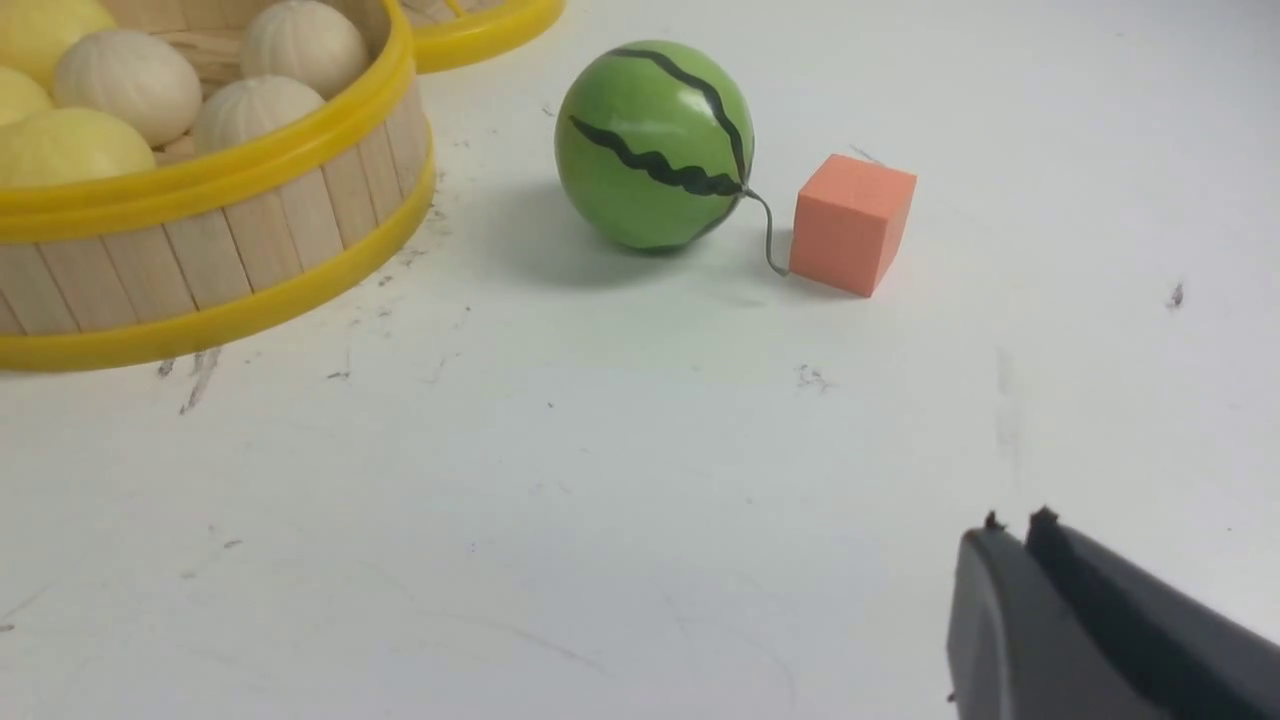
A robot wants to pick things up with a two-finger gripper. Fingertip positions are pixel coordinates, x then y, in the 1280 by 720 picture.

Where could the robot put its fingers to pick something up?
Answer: [[779, 225], [920, 268]]

